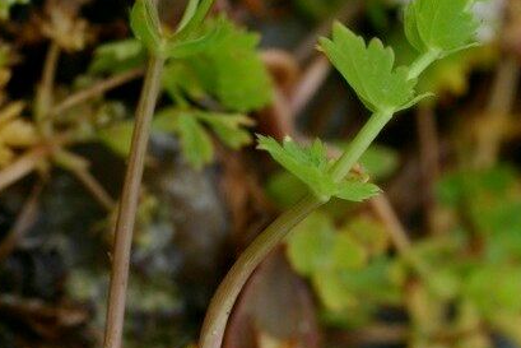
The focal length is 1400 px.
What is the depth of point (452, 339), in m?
0.25
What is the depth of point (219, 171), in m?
0.22
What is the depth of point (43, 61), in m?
0.21
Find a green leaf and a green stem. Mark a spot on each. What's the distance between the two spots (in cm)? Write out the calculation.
Green leaf: pixel (315, 170), depth ≈ 16.0 cm
Green stem: pixel (122, 256), depth ≈ 17.0 cm
Gap across the image ≈ 2.6 cm
Depth gap = 17.0 - 16.0 = 1.0 cm
Straight-line distance = √(gap across the image² + depth gap²) = √(2.6² + 1.0²) = 2.8 cm
